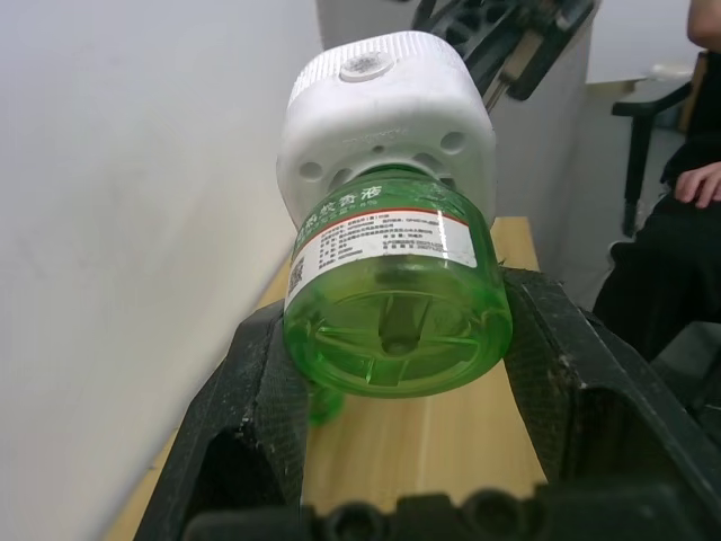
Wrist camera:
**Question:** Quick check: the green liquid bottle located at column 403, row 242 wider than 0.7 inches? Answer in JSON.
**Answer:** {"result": true}

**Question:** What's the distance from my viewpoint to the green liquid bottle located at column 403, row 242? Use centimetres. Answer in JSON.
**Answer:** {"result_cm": 7.3}

